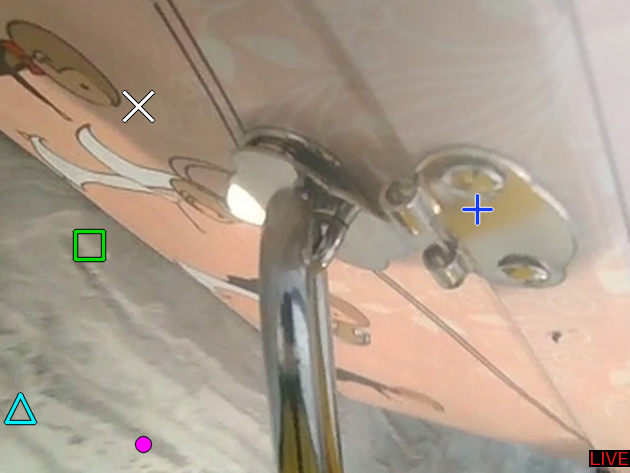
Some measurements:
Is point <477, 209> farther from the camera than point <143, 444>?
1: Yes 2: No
2
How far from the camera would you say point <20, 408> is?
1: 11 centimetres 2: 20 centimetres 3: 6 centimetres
1
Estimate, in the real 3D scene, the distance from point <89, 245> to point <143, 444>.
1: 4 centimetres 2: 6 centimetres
1
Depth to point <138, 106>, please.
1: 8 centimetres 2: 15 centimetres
1
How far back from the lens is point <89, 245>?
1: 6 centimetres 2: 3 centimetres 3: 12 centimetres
3
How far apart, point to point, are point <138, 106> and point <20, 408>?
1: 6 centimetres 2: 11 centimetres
1
